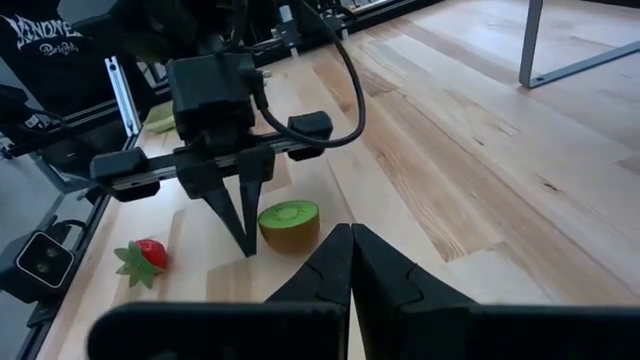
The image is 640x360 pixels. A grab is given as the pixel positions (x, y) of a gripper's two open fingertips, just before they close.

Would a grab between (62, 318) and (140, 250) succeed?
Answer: No

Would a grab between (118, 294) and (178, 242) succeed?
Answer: Yes

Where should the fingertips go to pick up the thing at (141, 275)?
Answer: [[111, 302], [182, 235]]

